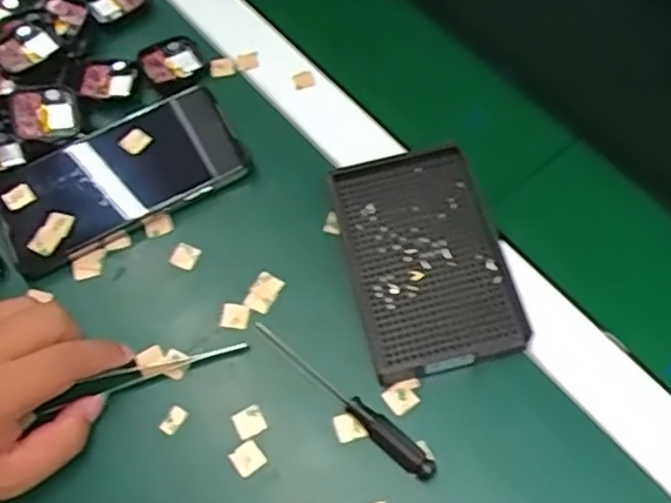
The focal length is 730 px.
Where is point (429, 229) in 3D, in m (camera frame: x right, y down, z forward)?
(0.058, -0.013, 0.447)

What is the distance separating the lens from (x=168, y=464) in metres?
0.41

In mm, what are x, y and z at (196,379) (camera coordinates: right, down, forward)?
(-82, 76, 431)

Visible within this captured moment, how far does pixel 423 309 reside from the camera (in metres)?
0.42

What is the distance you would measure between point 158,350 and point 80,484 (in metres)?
0.09

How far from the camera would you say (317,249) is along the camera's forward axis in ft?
1.54

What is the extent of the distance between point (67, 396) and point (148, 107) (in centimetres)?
20.5

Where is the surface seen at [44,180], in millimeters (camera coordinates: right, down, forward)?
(-194, -47, 485)

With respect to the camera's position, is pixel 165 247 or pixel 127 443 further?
pixel 165 247

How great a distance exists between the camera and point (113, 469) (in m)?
0.41

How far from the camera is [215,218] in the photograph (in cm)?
48.2

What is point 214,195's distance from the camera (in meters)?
0.48

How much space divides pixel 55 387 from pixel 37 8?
11.36 inches

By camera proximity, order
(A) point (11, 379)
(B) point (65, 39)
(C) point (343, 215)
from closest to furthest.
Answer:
1. (A) point (11, 379)
2. (C) point (343, 215)
3. (B) point (65, 39)

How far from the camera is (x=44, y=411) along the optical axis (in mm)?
408

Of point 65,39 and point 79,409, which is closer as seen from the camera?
point 79,409

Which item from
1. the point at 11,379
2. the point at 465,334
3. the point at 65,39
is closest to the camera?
the point at 11,379

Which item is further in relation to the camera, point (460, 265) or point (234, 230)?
point (234, 230)

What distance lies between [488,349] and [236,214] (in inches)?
7.35

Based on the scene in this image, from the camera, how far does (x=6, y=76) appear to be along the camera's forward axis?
500mm

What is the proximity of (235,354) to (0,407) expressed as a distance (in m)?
0.13

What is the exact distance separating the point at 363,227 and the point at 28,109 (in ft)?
0.78

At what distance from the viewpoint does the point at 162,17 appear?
0.55 meters
